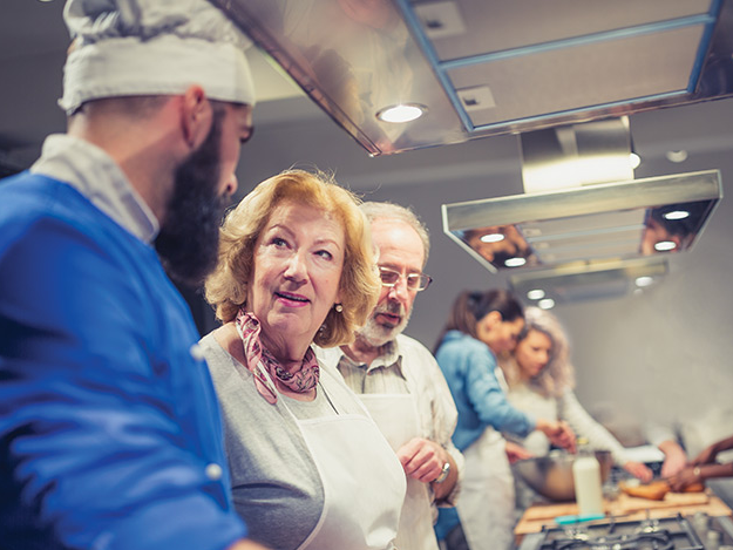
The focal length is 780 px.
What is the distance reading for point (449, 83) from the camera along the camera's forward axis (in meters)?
1.13

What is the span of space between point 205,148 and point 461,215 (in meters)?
1.06

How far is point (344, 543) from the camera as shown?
109 centimetres

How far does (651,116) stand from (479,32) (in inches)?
145

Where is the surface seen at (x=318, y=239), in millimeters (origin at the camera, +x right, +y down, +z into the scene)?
(-73, -54, 1204)

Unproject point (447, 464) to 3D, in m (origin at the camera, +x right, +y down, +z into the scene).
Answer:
(0.17, 0.40, 1.63)

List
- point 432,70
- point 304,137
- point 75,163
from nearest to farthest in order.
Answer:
point 75,163 → point 432,70 → point 304,137

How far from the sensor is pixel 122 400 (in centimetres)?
61

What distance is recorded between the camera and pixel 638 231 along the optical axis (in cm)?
205

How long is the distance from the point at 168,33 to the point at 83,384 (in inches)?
13.9

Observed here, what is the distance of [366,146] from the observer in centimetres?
140

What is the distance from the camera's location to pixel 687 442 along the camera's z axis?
176 inches

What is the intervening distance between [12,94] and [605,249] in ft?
8.79

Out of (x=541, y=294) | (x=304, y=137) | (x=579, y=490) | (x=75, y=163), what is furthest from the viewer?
(x=304, y=137)

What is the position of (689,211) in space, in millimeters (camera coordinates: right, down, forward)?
(732, -144, 1728)

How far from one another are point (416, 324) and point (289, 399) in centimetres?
364

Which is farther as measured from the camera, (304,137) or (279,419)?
(304,137)

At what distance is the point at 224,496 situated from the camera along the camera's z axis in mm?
718

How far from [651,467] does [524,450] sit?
2.15ft

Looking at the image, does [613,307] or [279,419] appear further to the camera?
[613,307]

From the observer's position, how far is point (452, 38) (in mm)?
958

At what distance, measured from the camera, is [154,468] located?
0.60 m

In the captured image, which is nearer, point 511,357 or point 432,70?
point 432,70
